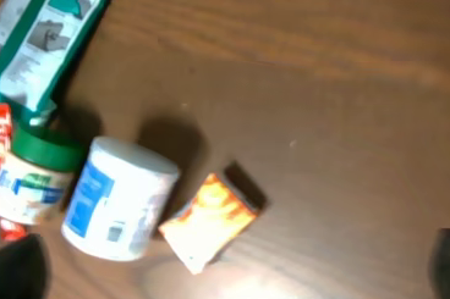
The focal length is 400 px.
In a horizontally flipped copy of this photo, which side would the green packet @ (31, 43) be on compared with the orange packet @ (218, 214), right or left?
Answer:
Right.
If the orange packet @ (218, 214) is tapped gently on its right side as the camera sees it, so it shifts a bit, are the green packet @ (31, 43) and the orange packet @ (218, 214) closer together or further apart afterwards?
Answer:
Closer together.
